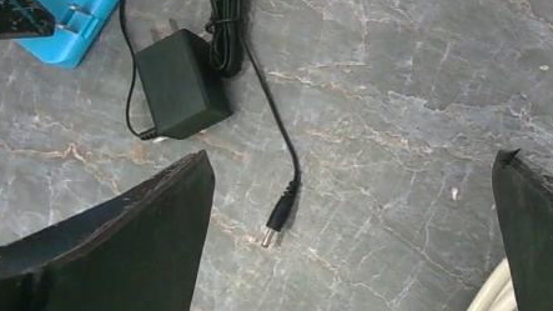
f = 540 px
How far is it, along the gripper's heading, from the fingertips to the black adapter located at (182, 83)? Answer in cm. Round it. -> 10
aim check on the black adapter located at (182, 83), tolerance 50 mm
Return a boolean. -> False
